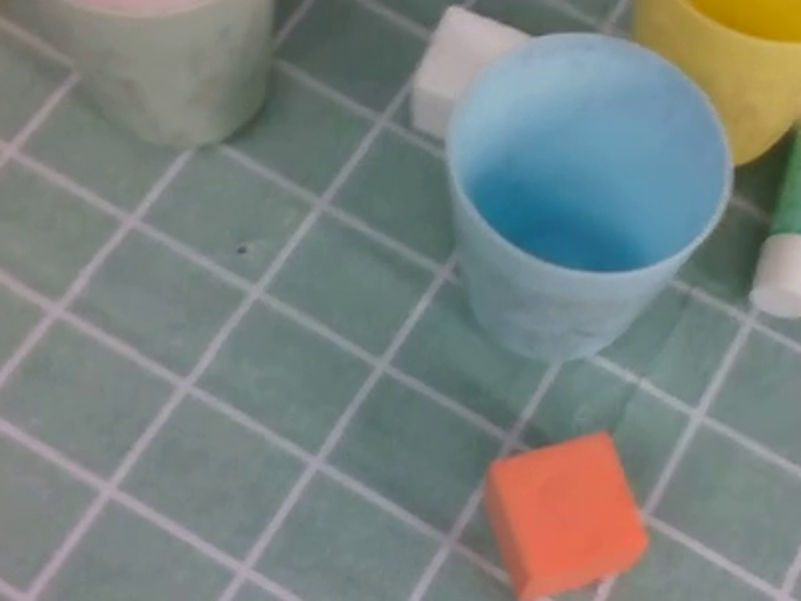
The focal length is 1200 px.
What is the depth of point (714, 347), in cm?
41.1
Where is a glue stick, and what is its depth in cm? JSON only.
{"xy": [792, 263], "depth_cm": 40.3}
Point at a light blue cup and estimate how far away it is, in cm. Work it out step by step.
Pixel: (588, 150)
Edge pixels: (469, 294), (675, 67)
Span in the image = √((675 − 469)² + (294 − 67)²) = 307 px
Real span ≈ 9.1 cm
Distance = focal length × real span / span in the image = 1200 × 9.1 / 307 = 35.6 cm
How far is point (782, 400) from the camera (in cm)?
40.6
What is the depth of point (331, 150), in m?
0.426
